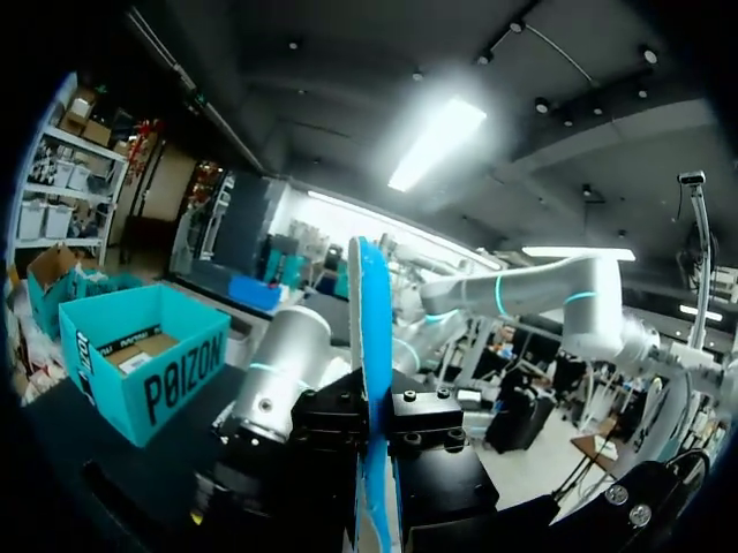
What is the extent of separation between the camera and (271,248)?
177.6 cm

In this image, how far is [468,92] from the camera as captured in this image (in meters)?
1.64

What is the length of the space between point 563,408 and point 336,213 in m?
5.46

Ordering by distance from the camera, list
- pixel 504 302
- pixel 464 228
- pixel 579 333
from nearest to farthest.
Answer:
pixel 579 333 < pixel 504 302 < pixel 464 228

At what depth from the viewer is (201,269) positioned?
1.31 m

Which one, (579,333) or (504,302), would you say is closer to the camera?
(579,333)

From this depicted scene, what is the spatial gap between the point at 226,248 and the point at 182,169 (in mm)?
2848

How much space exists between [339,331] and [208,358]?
3.255 ft

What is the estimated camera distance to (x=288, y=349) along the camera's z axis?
300 mm

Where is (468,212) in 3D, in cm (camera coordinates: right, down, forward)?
(170.1, -129.6, 411.3)

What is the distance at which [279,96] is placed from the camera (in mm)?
2593

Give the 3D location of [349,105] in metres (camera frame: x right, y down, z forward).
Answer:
(-0.337, -2.316, 2.545)

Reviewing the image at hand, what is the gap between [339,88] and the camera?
223.4cm

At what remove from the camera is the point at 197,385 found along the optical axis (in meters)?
0.42

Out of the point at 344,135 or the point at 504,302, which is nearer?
the point at 504,302

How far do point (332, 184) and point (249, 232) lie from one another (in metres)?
3.50

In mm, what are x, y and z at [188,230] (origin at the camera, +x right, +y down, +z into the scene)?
(-2869, -802, 2860)

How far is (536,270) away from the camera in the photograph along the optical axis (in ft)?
1.27

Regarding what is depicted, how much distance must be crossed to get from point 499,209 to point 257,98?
4355mm

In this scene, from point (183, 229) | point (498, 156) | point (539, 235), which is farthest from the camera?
point (539, 235)

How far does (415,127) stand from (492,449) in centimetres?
357.9

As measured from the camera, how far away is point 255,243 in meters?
1.57
